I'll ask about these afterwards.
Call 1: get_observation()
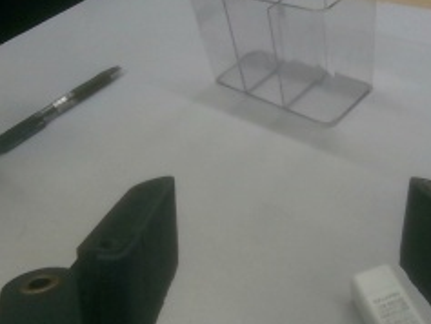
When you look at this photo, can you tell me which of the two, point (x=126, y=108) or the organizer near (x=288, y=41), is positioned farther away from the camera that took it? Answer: point (x=126, y=108)
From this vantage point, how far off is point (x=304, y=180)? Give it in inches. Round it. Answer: 10 inches
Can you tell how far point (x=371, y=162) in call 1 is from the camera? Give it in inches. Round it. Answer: 10 inches
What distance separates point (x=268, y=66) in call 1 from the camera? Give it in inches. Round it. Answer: 11 inches
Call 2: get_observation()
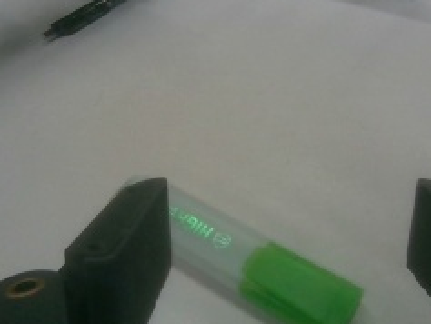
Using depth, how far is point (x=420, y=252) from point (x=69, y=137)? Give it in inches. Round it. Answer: 9 inches
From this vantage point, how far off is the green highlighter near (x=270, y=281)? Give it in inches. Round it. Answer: 6 inches
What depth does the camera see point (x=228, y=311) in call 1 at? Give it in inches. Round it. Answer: 8 inches
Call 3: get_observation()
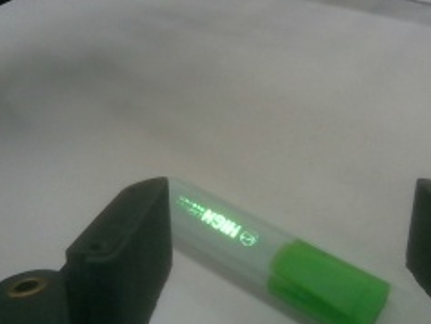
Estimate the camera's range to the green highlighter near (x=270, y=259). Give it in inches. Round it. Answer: 6 inches
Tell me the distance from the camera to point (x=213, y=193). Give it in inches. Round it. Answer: 8 inches
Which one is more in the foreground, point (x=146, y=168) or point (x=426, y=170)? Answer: point (x=426, y=170)
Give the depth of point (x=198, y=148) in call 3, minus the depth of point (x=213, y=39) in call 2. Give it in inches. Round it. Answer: -2 inches
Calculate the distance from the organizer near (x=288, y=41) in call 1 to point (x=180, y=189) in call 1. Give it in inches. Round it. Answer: 5 inches
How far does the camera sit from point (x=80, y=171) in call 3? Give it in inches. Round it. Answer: 10 inches
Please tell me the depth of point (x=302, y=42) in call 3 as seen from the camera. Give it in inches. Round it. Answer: 11 inches
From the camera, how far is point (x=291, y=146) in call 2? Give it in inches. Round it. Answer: 8 inches
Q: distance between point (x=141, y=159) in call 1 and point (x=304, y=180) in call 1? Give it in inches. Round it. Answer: 5 inches
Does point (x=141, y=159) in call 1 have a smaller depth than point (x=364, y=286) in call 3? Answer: no
